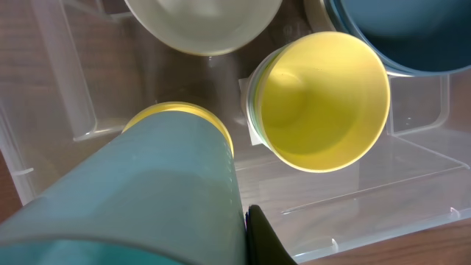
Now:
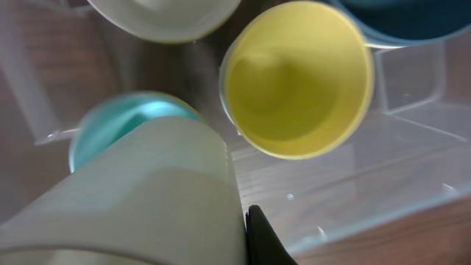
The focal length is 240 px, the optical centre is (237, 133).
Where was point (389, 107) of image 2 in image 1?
[394, 130]
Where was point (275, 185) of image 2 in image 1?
[283, 197]
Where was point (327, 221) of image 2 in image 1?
[329, 235]
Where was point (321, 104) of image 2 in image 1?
[340, 122]
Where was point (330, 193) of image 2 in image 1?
[335, 208]
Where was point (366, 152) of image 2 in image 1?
[371, 171]
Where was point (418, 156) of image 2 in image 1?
[420, 178]
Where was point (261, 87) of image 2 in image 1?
[280, 103]
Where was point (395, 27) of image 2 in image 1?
[408, 57]
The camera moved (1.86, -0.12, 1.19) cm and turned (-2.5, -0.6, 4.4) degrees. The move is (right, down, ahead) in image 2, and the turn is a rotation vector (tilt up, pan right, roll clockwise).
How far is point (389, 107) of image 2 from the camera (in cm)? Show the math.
In image 1: (394, 130)
Lens distortion: small
With the camera's turn undone = (394, 130) rotated by (2.5, 0.6, -4.4) degrees = (397, 107)
Disparity in x = 397 - 389 = 8 px, too small to triangulate
Depth ≈ 26.8 cm
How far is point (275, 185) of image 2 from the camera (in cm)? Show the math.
In image 1: (283, 197)
Lens distortion: small
With the camera's turn undone = (283, 197) rotated by (2.5, 0.6, -4.4) degrees = (289, 182)
Disparity in x = 289 - 275 = 14 px
Pixels from centre = 289 - 237 = 52 px
Depth = (focal length * move right - pixels from centre * move ahead) / disparity = (240 * 1.86 - 52 * 1.19) / 14 = (446.4 - 61.88) / 14 = 384.52 / 14 = 27.5 cm
